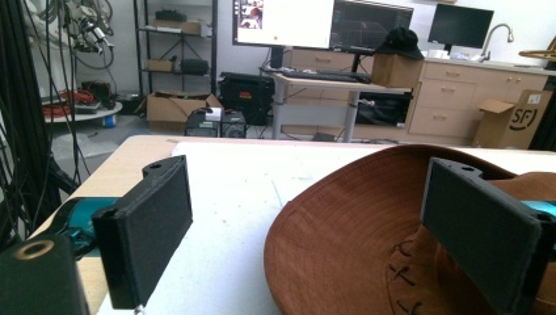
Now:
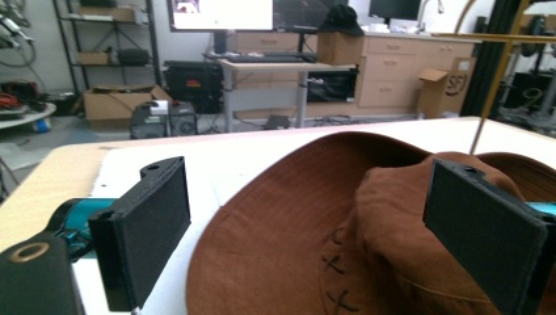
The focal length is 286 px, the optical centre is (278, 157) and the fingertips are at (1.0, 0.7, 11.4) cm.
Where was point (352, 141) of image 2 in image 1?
[421, 154]
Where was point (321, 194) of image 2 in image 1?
[386, 205]
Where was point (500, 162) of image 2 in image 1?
out of view
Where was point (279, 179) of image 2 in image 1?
[344, 184]
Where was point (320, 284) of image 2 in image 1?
[389, 292]
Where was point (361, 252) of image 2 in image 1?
[434, 266]
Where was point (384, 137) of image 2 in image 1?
[460, 152]
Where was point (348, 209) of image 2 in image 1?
[414, 223]
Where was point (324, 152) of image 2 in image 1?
[391, 163]
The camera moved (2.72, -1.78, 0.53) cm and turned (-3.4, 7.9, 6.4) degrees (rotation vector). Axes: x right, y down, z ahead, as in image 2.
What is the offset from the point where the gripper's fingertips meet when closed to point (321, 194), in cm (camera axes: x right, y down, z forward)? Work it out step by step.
Match in image 1: (386, 205)
Lens distortion: small
Without the rotation = (386, 205) rotated by (3.4, -7.9, -6.4) degrees = (346, 177)
Disparity in x = 346 - 321 = 25 px
Pixels from centre = 346 - 278 = 68 px
Depth = (focal length * move right - pixels from centre * move ahead) / disparity = (286 * 2.72 - 68 * 0.53) / 25 = (777.92 - 36.04) / 25 = 741.88 / 25 = 29.7 cm
Right of the camera = (x - centre x) * depth / focal length = (321 - 278) * 29.7 / 286 = 4.5 cm
Down from the camera = (y - centre y) * depth / focal length = (194 - 157) * 29.7 / 286 = 3.8 cm
Offset = (right, down, depth) - fingertips = (4.5, 3.8, 29.7) - (1.0, 0.7, 11.4) = (3.5, 3.1, 18.3) cm
Between the fingers? no
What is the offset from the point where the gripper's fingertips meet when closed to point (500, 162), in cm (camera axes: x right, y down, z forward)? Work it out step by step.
Match in image 1: out of view, so can't triangulate
Estimated depth ≈ 27.6 cm
Right of the camera ≈ 21.7 cm
Down from the camera ≈ 0.4 cm
Offset = (right, down, depth) - fingertips = (21.7, 0.4, 27.6) - (1.0, 0.7, 11.4) = (20.7, -0.3, 16.2) cm
Between the fingers? no
